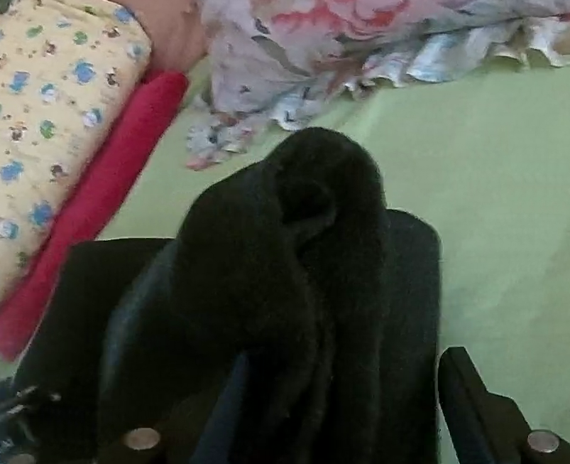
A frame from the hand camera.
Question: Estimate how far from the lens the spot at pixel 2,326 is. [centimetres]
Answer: 48.7 centimetres

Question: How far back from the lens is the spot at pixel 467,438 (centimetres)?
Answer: 7.6 centimetres

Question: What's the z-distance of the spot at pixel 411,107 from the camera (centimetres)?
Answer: 24.4 centimetres

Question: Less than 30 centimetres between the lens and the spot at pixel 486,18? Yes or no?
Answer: yes

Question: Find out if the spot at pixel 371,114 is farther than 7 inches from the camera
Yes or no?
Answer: yes

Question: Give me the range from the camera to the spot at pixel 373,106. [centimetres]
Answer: 26.9 centimetres

